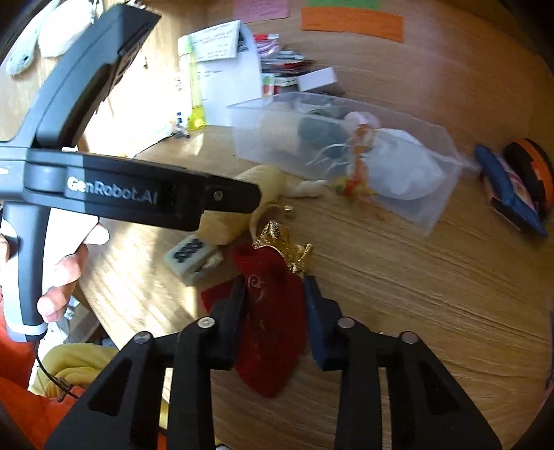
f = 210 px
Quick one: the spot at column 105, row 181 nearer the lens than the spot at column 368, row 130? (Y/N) Y.
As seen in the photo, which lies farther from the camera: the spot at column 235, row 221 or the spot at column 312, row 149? Of the two, the spot at column 235, row 221 and the spot at column 312, row 149, the farther is the spot at column 312, row 149.
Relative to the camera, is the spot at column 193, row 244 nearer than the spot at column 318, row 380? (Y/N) N.
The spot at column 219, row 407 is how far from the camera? The z-distance from the camera to the spot at column 219, row 407 is 3.2 in.
